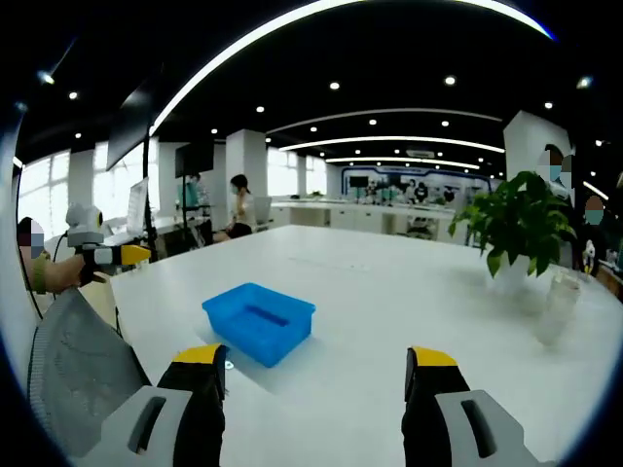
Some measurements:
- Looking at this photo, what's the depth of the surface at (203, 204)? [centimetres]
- 181.2 cm.
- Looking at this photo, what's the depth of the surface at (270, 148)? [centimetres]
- 499.3 cm.
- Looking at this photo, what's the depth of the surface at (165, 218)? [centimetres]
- 250.3 cm.
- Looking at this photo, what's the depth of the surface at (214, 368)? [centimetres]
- 6.9 cm.
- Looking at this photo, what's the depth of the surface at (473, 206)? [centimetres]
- 46.9 cm.
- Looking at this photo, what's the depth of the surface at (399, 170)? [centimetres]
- 490.0 cm.
